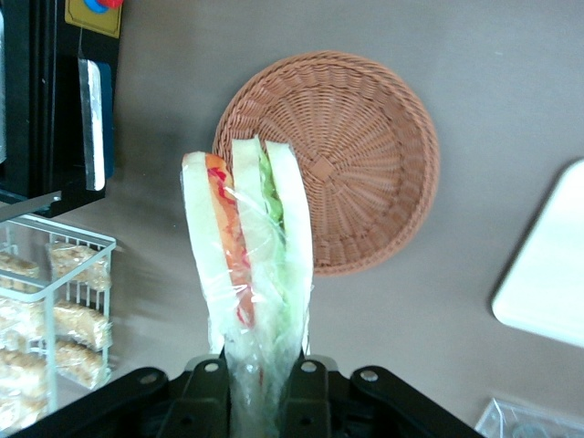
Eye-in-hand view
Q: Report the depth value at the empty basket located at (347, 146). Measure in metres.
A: About 0.475 m
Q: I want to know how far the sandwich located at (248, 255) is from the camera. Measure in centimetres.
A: About 13.5 cm
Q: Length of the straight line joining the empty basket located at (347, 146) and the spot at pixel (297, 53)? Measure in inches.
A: About 5.4 in
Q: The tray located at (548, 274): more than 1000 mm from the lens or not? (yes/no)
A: No
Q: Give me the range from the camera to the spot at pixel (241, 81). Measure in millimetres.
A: About 482 mm
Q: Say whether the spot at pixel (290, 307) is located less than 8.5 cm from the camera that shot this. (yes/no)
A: No
